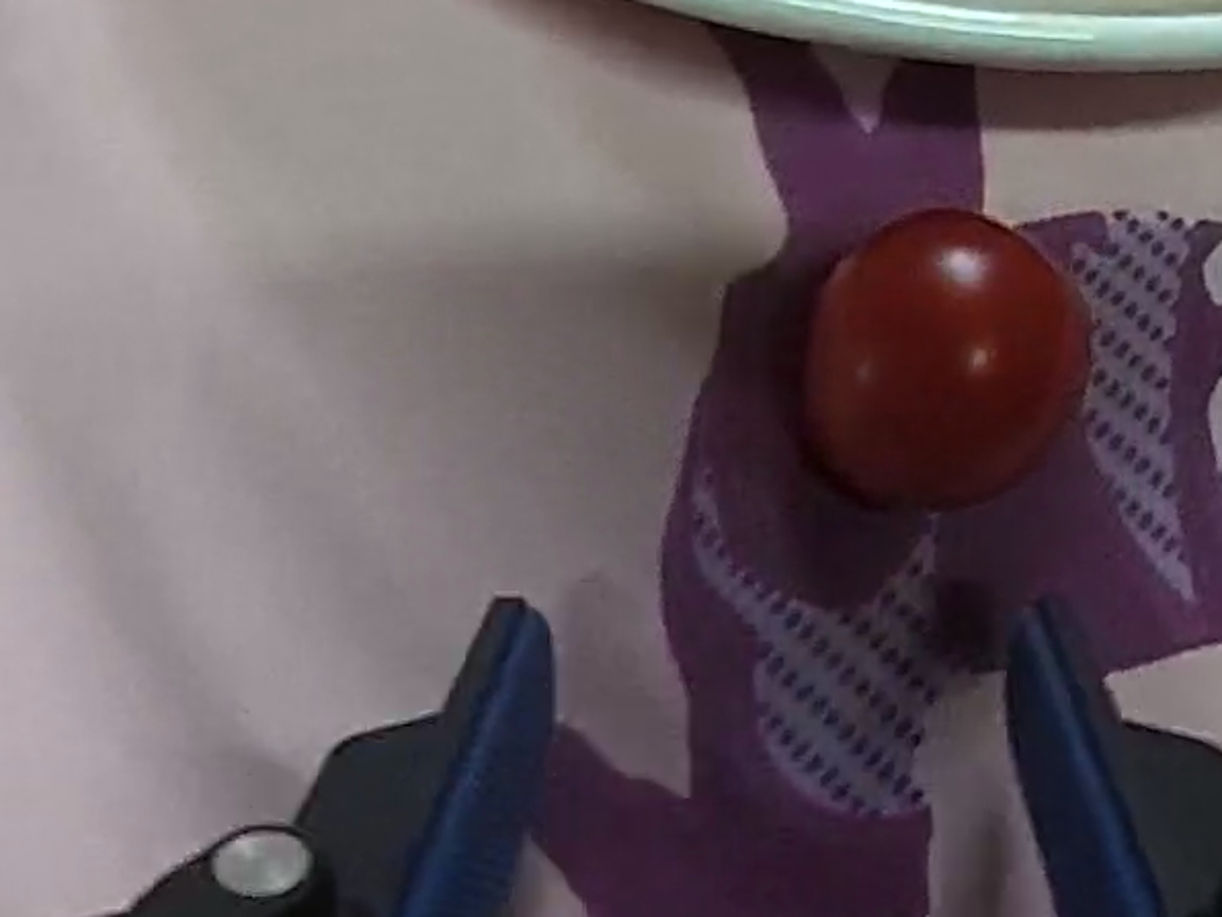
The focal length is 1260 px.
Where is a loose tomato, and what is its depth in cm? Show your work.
Pixel: (940, 362)
Edge pixels: (929, 512), (962, 210)
Apparent span = √((962 − 929)² + (512 − 210)²) = 304 px
Real span ≈ 3.2 cm
Distance from the camera = focal length × real span ÷ apparent span = 1260 × 3.2 ÷ 304 = 13.3 cm
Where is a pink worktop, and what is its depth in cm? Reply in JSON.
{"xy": [3, 275], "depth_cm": 14.7}
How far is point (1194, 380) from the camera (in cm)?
15.0
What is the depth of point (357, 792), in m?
0.09
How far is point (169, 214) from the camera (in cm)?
15.1
